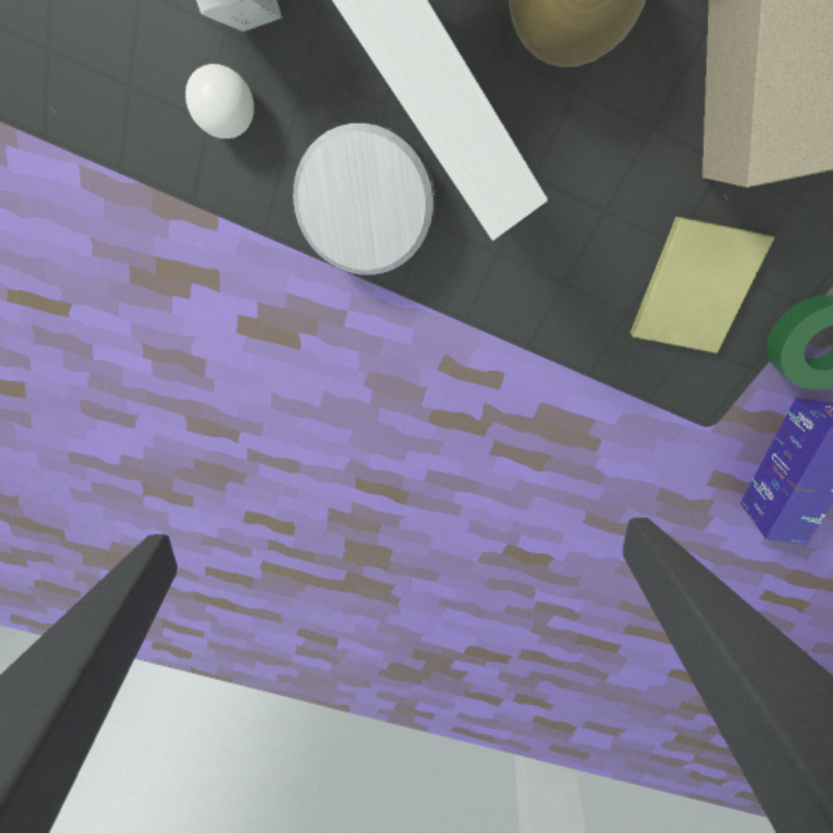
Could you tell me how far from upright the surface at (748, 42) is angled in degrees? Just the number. 0
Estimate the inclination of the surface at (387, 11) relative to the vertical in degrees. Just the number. 90
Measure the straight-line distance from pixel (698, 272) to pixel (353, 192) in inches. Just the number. 8.8
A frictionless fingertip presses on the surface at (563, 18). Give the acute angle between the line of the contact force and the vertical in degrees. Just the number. 36
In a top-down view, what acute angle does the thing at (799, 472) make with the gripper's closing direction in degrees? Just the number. 83
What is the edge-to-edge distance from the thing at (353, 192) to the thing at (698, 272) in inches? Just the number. 6.0
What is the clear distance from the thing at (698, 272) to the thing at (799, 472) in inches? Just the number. 3.0
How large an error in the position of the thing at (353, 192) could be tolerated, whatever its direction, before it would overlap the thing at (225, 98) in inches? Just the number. 1.5
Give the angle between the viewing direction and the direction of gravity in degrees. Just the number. 30
